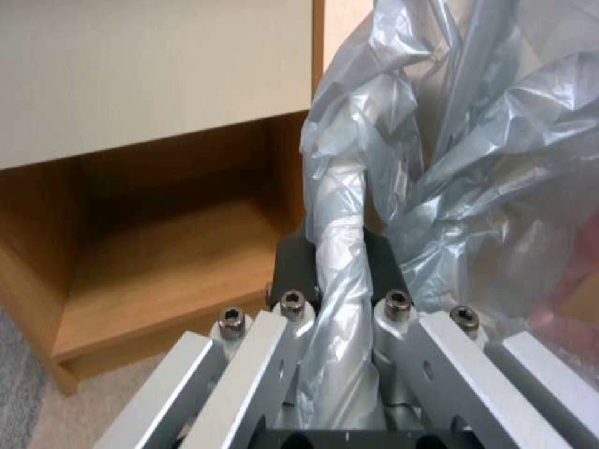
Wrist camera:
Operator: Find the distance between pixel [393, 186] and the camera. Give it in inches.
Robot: 5.5 in
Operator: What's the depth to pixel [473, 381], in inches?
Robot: 2.6 in
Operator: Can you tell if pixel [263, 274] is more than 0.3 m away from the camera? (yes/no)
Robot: Yes
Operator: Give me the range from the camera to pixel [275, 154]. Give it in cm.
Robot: 61.1 cm
